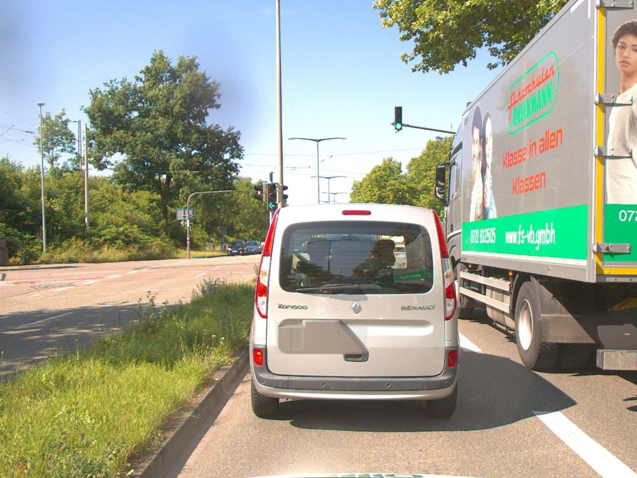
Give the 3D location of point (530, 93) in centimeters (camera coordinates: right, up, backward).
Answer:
(254, 166, -759)

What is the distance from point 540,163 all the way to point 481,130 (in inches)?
125

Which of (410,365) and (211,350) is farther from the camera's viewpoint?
(211,350)

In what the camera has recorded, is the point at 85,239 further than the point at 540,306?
Yes

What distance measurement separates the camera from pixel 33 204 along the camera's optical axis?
46193mm

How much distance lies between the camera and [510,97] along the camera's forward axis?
27.7 ft

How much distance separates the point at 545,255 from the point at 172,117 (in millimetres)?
67797

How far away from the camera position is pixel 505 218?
865cm

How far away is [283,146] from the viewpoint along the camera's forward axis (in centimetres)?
2355

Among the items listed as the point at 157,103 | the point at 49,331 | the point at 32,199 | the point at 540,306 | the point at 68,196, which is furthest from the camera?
the point at 157,103

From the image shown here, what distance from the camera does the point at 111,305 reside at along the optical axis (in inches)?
633

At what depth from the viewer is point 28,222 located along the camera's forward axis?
44618mm

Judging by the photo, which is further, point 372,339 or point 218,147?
point 218,147

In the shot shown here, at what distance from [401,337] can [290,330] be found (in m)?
0.86

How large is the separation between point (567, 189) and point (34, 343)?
830cm

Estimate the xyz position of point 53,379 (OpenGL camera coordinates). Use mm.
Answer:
(-2376, -1200, -5839)

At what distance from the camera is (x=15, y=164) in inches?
2157

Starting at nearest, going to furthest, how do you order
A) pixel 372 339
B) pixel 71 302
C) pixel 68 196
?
pixel 372 339
pixel 71 302
pixel 68 196

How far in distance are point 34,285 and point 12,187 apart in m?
24.4

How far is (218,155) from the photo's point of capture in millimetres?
72882

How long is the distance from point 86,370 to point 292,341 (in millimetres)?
2293

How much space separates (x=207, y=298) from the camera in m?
13.2

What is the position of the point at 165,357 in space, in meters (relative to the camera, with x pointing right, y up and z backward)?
(-1.57, -1.16, -6.68)
